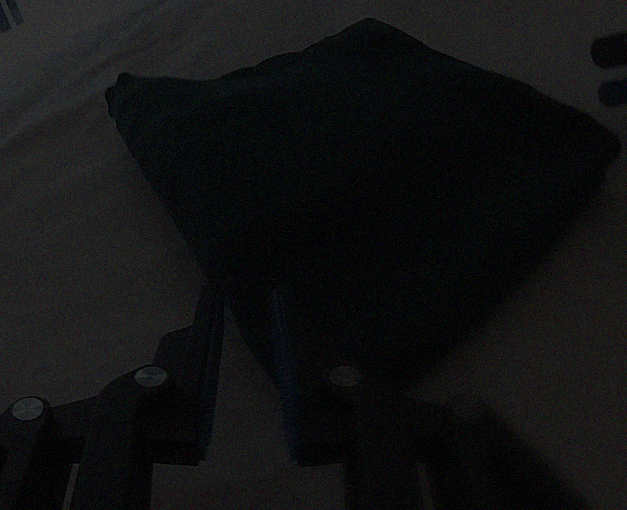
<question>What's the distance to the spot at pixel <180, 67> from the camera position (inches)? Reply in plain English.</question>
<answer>The spot at pixel <180, 67> is at a depth of 14.4 inches.</answer>
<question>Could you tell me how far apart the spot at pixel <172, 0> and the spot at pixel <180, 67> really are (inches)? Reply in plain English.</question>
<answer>The vector from the spot at pixel <172, 0> to the spot at pixel <180, 67> has a length of 15.7 inches.</answer>
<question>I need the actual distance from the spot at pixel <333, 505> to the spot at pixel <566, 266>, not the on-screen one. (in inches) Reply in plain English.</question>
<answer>A string stretched from the spot at pixel <333, 505> to the spot at pixel <566, 266> would measure 5.6 inches.</answer>
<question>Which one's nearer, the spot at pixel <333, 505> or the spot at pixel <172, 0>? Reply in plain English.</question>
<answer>Depth-wise, of the spot at pixel <333, 505> and the spot at pixel <172, 0>, the nearer is the spot at pixel <333, 505>.</answer>
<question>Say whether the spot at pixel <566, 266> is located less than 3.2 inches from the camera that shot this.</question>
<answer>no</answer>
